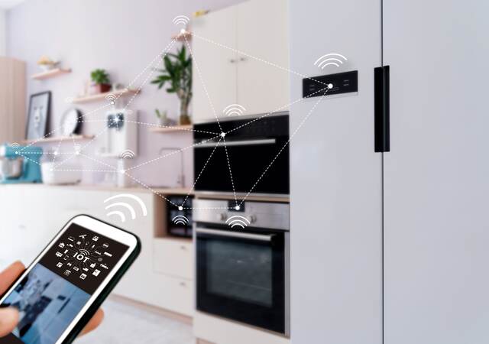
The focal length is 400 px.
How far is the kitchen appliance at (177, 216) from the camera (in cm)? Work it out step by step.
Edge pixels: (179, 194), (178, 237)
True span ~ 27.2 cm
Span in pixels = sqrt((179 - 178)**2 + (237 - 194)**2) = 43 px
Depth = focal length * true span / span in pixels = 400 * 27.2 / 43 = 253.0 cm
